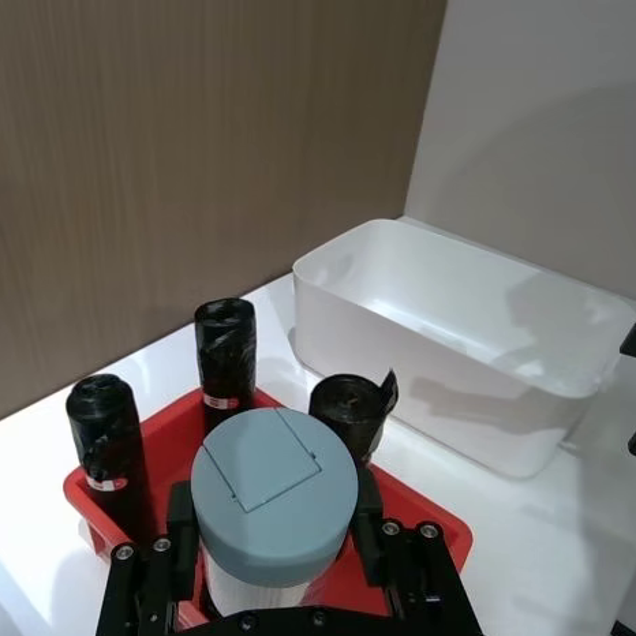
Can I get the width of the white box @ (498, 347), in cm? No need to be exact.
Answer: 29 cm
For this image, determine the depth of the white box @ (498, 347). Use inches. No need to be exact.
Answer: 25 in
